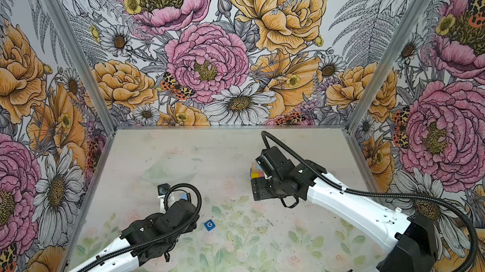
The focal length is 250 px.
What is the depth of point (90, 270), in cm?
46.6
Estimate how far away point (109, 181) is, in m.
1.05
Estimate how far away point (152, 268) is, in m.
0.82
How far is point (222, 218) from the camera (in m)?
0.94
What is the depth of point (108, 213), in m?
0.94
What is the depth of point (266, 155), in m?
0.63
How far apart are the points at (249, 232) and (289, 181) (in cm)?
40.7
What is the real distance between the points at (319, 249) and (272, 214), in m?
0.19
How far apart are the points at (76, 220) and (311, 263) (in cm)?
88.4
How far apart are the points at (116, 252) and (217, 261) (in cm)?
43.3
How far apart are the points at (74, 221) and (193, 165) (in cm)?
50.9
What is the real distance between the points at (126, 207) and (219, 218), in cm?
36.0
